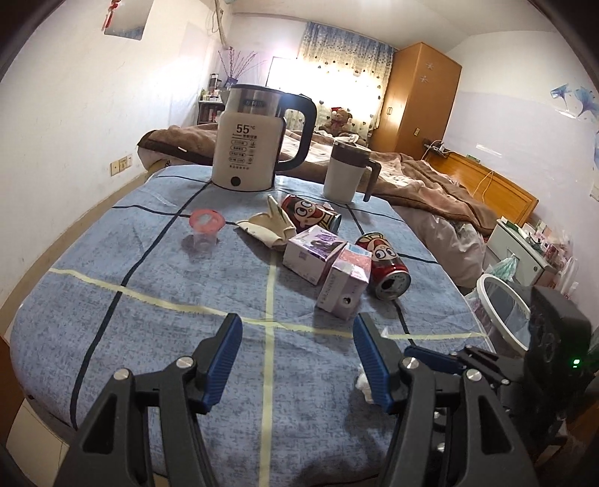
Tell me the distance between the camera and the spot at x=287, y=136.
1.603 m
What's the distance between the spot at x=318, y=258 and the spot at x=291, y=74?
3.021 m
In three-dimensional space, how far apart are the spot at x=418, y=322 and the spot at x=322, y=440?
0.184 m
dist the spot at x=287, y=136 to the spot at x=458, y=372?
1.796 m
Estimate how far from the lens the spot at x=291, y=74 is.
2.213 m
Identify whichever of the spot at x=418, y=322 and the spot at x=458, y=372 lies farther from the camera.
the spot at x=418, y=322
